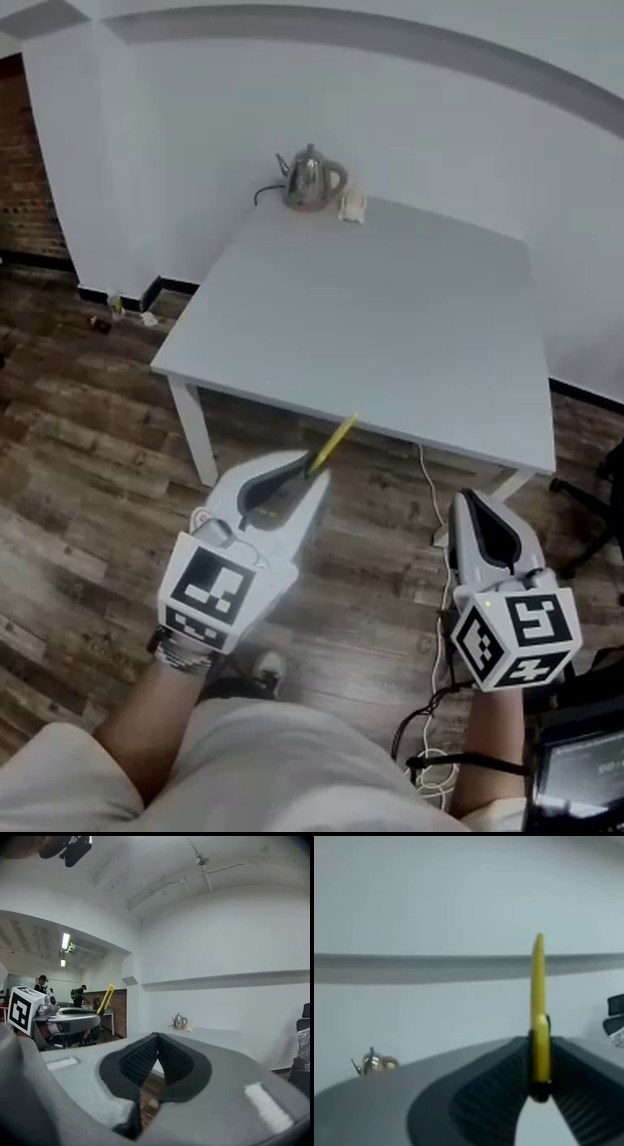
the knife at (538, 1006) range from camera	0.12 m
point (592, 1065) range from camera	0.08 m
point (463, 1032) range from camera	1.35 m
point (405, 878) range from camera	1.17 m
